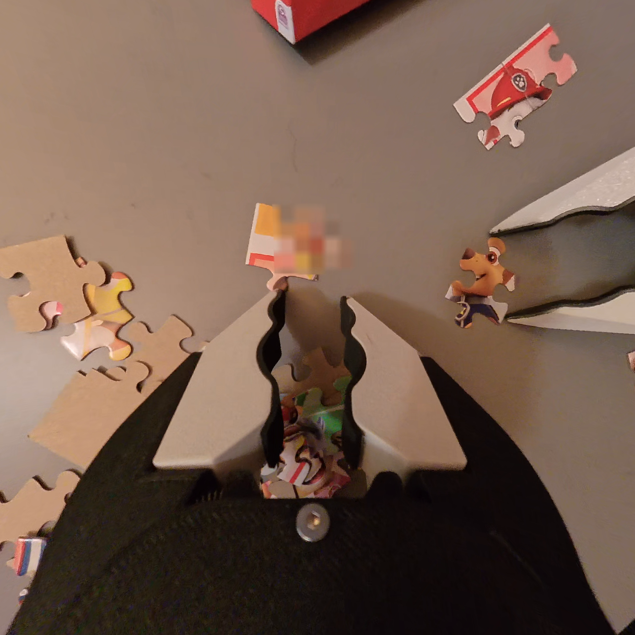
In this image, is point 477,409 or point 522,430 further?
point 522,430

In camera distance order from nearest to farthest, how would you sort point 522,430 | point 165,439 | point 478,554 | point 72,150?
point 478,554, point 165,439, point 72,150, point 522,430

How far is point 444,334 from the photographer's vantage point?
167 millimetres

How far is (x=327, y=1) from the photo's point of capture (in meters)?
0.135

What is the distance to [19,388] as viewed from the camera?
0.136 metres

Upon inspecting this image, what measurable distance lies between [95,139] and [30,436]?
0.478 ft

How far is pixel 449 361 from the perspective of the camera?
167mm

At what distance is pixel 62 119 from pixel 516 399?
28.4 cm

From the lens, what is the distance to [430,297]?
16.6 centimetres

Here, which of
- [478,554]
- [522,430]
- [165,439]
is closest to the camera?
[478,554]

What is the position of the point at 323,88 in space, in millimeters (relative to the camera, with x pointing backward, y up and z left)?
(-158, 122, -4)

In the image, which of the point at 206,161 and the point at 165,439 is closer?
the point at 165,439

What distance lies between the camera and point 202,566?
0.143ft

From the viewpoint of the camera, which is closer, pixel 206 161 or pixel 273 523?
pixel 273 523

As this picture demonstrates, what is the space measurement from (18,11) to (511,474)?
260 mm

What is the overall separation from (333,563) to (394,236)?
15.1 cm

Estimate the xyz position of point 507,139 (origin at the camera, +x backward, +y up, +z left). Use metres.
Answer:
(-0.173, 0.105, -0.113)

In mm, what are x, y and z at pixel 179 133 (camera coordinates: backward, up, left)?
(-147, 92, 68)

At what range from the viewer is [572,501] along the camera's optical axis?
0.583 feet

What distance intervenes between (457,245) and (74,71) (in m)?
0.212

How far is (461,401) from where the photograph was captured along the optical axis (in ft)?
0.255

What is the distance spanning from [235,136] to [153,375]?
0.423ft

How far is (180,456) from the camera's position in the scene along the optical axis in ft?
0.208
